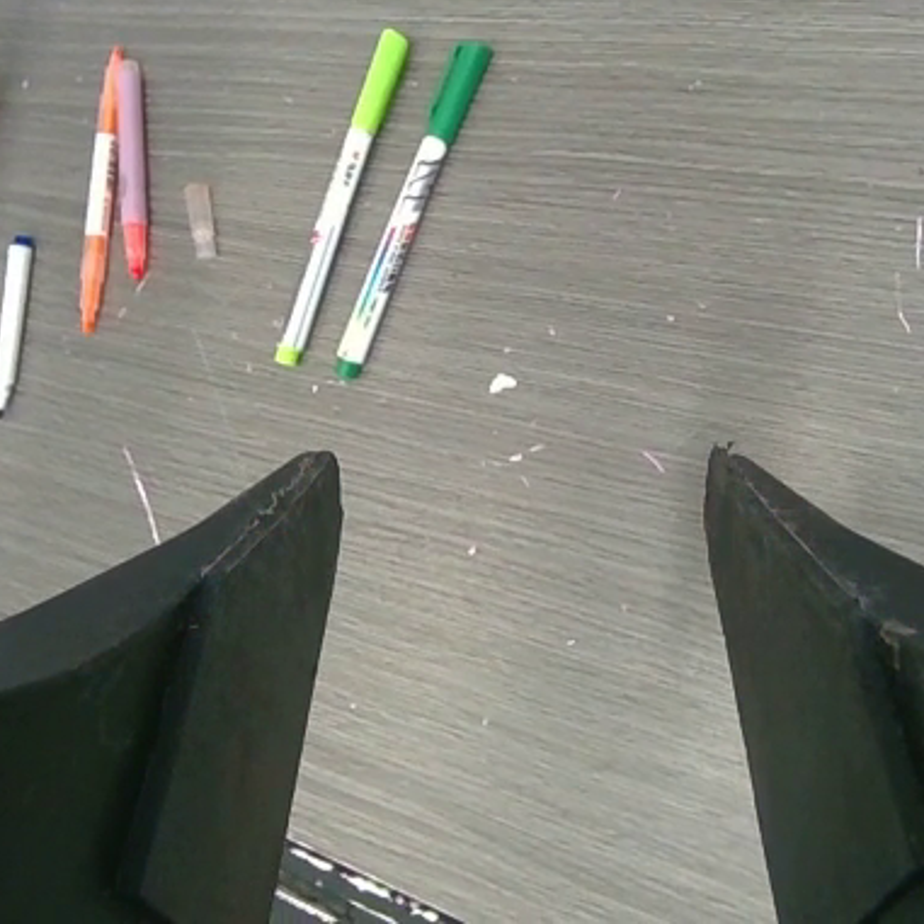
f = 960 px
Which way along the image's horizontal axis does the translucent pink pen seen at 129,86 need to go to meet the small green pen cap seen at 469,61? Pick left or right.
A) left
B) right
B

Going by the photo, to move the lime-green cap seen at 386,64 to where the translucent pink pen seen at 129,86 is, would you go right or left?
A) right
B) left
B

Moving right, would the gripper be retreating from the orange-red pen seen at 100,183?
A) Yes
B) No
A

